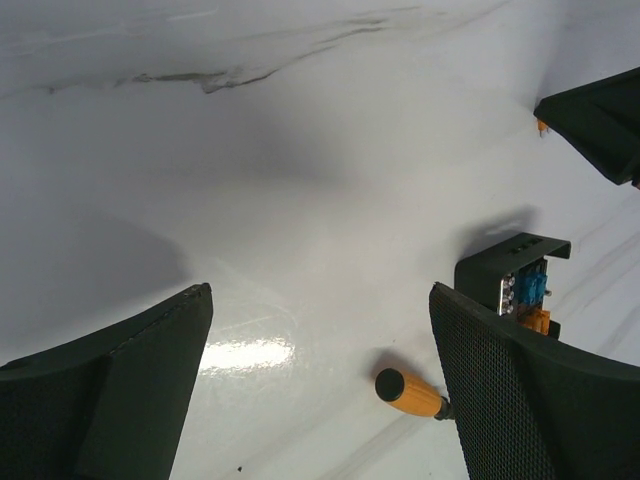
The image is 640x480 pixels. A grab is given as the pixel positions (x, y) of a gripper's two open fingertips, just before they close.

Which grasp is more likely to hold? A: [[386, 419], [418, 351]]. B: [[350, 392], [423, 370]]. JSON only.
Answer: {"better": "A", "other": "slips"}

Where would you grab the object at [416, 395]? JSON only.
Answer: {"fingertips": [[386, 417], [418, 354]]}

